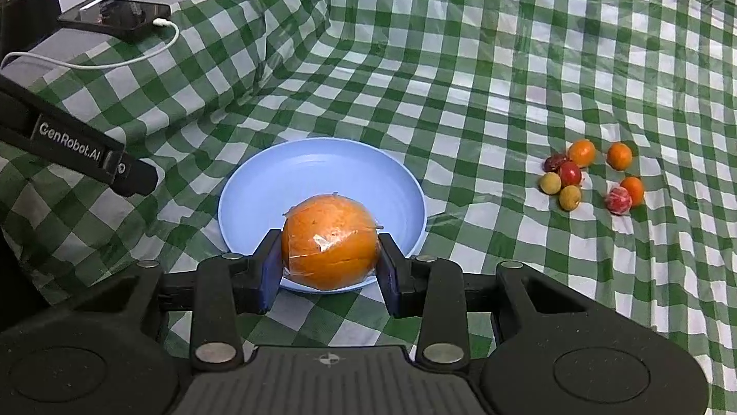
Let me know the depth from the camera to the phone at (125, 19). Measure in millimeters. 388
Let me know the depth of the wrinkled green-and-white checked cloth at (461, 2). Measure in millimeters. 581
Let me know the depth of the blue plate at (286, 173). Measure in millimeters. 416
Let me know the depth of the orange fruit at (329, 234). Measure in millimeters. 126
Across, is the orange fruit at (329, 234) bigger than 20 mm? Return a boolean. true
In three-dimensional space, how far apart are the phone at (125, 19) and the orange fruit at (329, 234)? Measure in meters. 0.398
